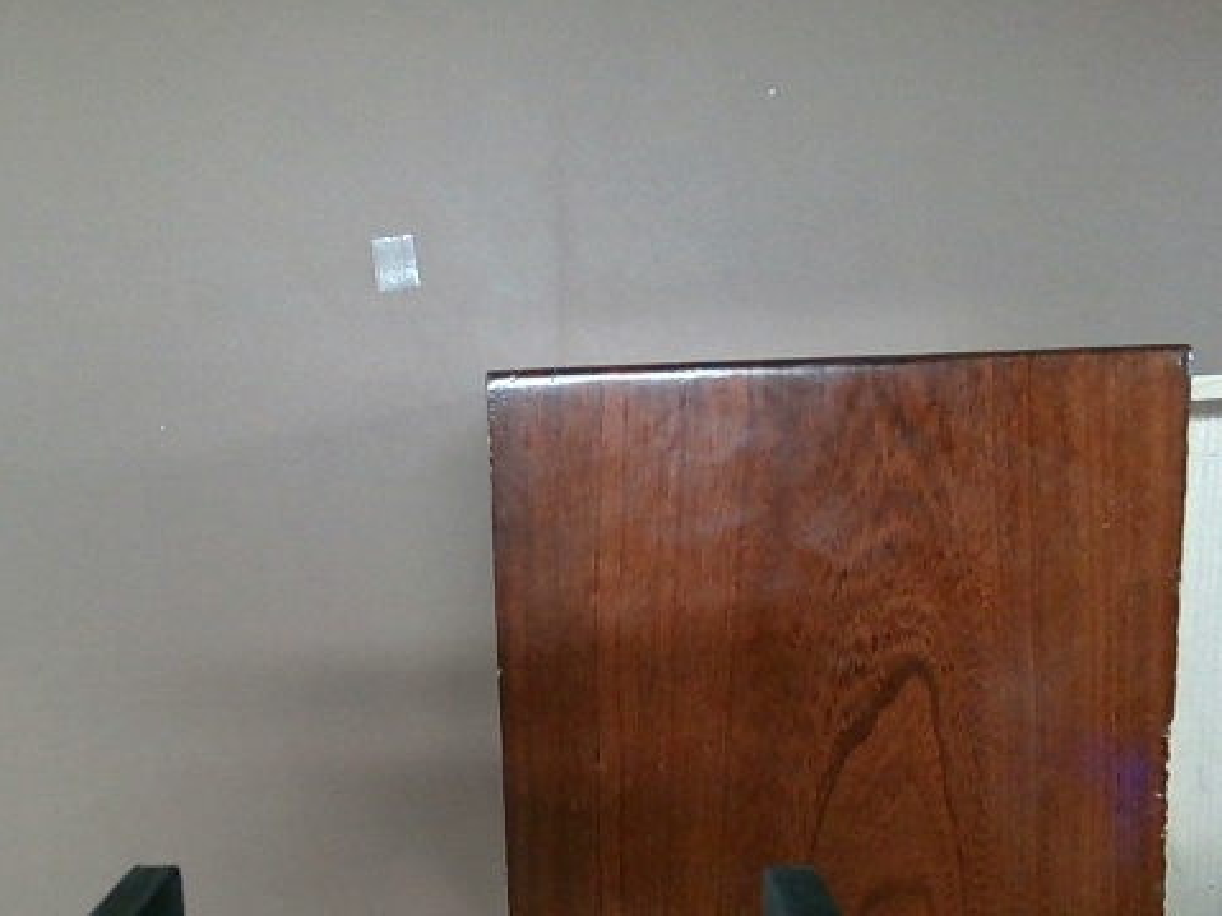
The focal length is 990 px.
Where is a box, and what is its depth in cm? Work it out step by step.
Pixel: (830, 725)
Endpoints: (504, 770), (1164, 744)
Size in pixels = sqrt((1164 - 504)**2 + (770 - 744)**2) = 661 px
Physical size ~ 25.2 cm
Depth = focal length * physical size / size in pixels = 990 * 25.2 / 661 = 37.7 cm
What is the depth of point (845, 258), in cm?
55.4
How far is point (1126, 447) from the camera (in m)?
0.360
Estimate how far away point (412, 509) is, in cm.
58.0
